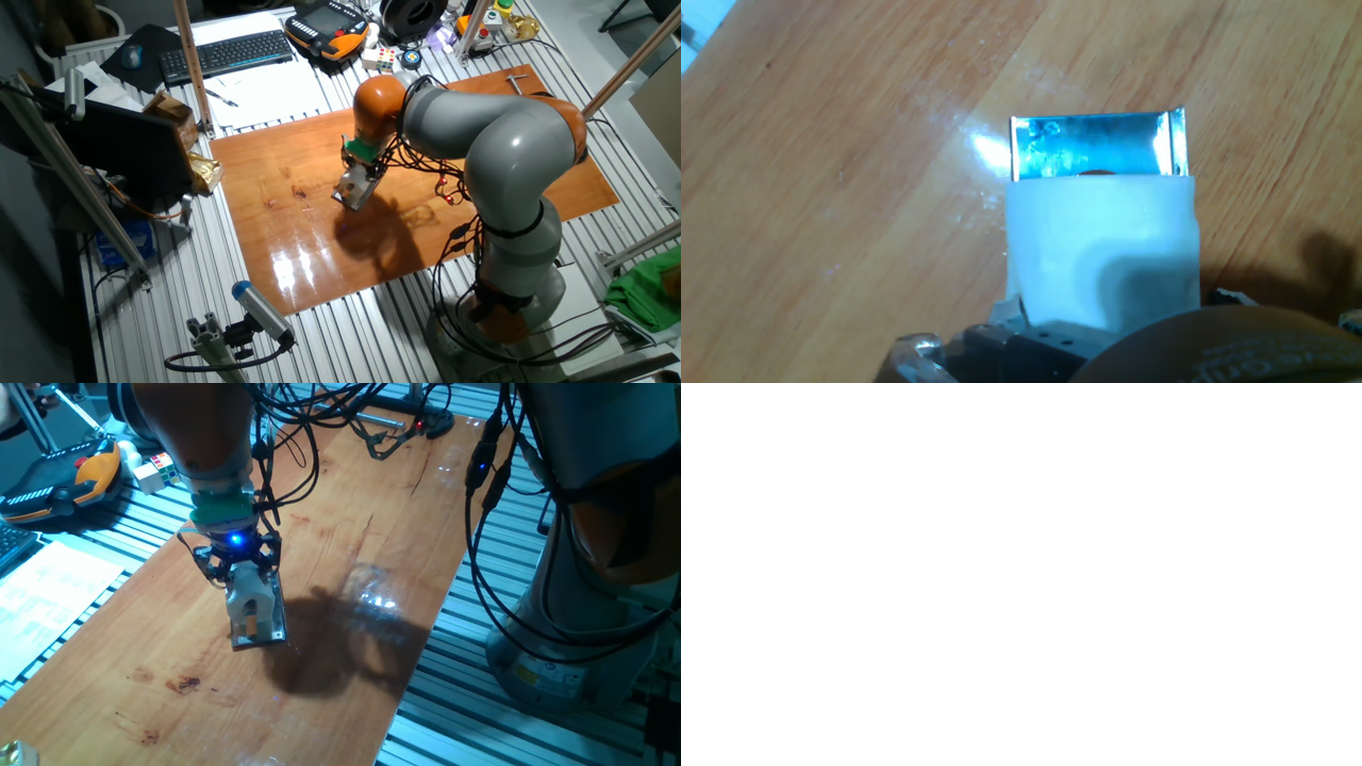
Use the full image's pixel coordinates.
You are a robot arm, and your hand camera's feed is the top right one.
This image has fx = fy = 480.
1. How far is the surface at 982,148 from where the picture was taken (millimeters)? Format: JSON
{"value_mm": 296}
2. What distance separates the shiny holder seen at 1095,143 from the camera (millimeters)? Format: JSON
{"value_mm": 289}
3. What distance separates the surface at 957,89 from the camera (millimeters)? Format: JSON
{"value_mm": 298}
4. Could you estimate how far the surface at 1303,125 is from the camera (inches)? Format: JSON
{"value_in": 11.4}
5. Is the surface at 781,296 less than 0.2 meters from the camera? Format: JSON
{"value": false}
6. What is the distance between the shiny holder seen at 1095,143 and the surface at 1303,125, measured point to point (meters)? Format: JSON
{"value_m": 0.124}
